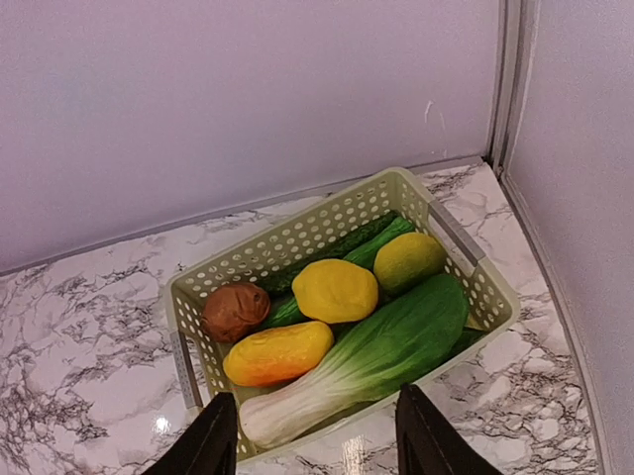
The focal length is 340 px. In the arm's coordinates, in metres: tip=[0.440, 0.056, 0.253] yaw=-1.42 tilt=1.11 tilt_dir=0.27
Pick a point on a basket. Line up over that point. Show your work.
Basket: pixel (392, 188)
Spot straight below the gripper: (369, 438)
Error right in the image ≈ 0.054 m
Error up in the image ≈ 0.255 m
Image right, in the arm's axes = (cos(yaw), sin(yaw)) = (cos(-1.42), sin(-1.42)) = (0.150, -0.989)
Image up, in the arm's axes = (-sin(yaw), cos(yaw)) = (0.989, 0.150)
Move = error right × image right + error up × image up = 0.054 × (0.150, -0.989) + 0.255 × (0.989, 0.150) = (0.260, -0.015) m
New position = tip + move = (0.440, 0.056) + (0.260, -0.015) = (0.700, 0.041) m
Length of the move = √(0.260² + (-0.015)²) = 0.260 m
Lined up already (within 0.02 m)? 0.260 ≥ 0.02, so no
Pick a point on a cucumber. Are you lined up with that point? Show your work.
Cucumber: pixel (287, 316)
Spot straight below the gripper: (369, 438)
Error right in the image ≈ -0.076 m
Error up in the image ≈ 0.130 m
Image right, in the arm's axes = (cos(yaw), sin(yaw)) = (cos(-1.42), sin(-1.42)) = (0.150, -0.989)
Image up, in the arm's axes = (-sin(yaw), cos(yaw)) = (0.989, 0.150)
Move = error right × image right + error up × image up = -0.076 × (0.150, -0.989) + 0.130 × (0.989, 0.150) = (0.117, 0.095) m
New position = tip + move = (0.440, 0.056) + (0.117, 0.095) = (0.557, 0.151) m
Length of the move = √(0.117² + 0.095²) = 0.151 m
Lined up (within 0.02 m)? 0.151 ≥ 0.02, so no
